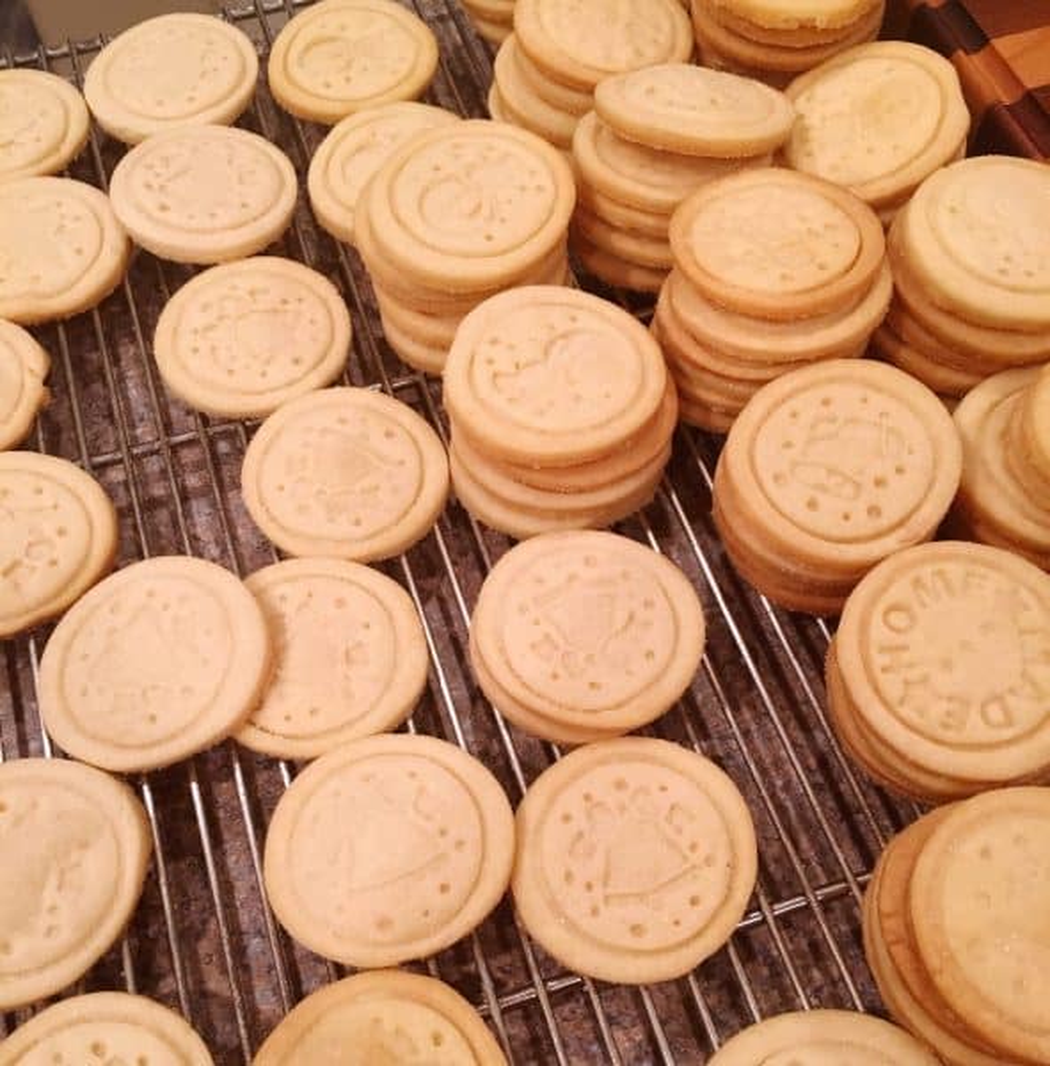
Out of point [505, 198] and the shortbread cookie near [382, 1024], the one further from the camera is point [505, 198].
In camera coordinates, point [1002, 615] has a depth of 0.518 m.
The estimated depth of the stamped cookie near [388, 850] from the camera is 0.502 m.
The distance of the stamped cookie near [388, 850] from the shortbread cookie near [382, 1024] is about 0.048 m.
